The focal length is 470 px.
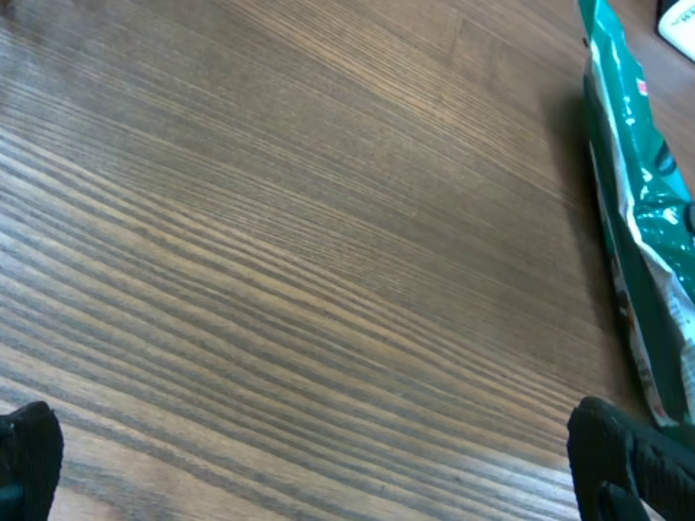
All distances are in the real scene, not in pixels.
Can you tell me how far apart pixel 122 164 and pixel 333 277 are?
0.384ft

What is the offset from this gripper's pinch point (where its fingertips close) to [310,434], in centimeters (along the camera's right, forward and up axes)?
(-1.2, 12.9, -5.0)

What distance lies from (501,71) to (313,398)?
0.27m

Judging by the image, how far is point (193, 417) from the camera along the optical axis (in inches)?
8.01

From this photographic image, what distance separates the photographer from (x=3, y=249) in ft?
0.61

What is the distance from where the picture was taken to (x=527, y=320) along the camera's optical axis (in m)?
0.30

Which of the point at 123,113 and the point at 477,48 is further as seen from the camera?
the point at 477,48

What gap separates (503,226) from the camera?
1.008 feet

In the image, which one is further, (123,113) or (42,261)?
(123,113)

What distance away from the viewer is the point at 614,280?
325 millimetres

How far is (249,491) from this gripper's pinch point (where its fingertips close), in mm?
136

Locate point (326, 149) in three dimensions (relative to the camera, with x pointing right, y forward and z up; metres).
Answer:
(-0.012, 0.265, 0.062)

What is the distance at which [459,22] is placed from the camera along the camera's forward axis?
1.105 feet

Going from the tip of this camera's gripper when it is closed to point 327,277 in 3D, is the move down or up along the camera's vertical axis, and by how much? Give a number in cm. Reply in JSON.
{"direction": "up", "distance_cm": 2.5}

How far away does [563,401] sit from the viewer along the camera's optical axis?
0.29m

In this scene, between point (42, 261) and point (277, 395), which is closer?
point (42, 261)

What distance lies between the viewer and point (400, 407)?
0.809 feet

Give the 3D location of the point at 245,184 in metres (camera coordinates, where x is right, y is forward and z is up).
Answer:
(-0.052, 0.239, 0.039)

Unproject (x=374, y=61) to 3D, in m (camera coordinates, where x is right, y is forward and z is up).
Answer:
(0.017, 0.295, 0.125)

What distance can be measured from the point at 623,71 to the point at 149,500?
352mm

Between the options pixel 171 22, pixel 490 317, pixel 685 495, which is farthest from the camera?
pixel 490 317

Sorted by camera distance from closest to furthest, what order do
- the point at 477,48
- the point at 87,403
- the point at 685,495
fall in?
the point at 685,495, the point at 87,403, the point at 477,48

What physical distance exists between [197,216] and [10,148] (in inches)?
3.31

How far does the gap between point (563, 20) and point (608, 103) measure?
13.3 centimetres

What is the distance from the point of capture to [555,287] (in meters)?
0.31

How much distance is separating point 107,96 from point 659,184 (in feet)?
1.03

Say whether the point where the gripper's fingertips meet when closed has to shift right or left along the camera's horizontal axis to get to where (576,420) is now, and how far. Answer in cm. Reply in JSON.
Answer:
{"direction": "right", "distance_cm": 4.9}
